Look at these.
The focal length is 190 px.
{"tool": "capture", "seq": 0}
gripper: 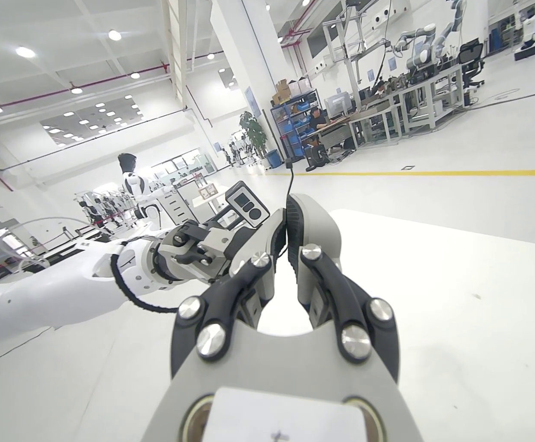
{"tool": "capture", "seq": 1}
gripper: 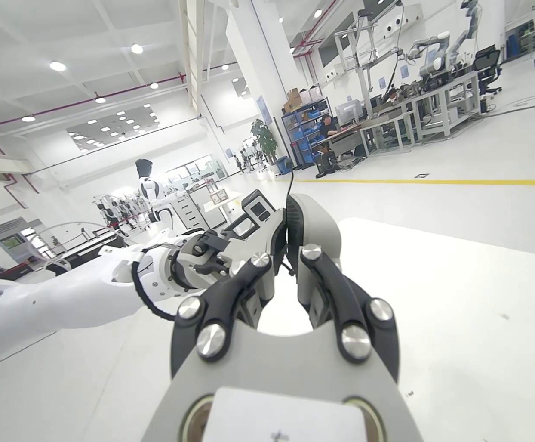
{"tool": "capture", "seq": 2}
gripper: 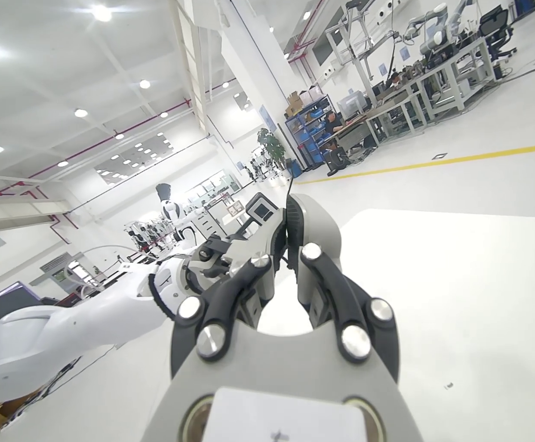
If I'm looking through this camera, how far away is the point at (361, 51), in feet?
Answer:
11.4 ft
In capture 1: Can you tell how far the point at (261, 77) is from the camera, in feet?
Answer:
12.7 ft
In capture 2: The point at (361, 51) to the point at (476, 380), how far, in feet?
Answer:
17.1 ft
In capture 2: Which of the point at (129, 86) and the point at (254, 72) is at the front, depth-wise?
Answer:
the point at (254, 72)
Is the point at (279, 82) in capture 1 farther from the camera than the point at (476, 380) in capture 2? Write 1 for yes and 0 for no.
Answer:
1
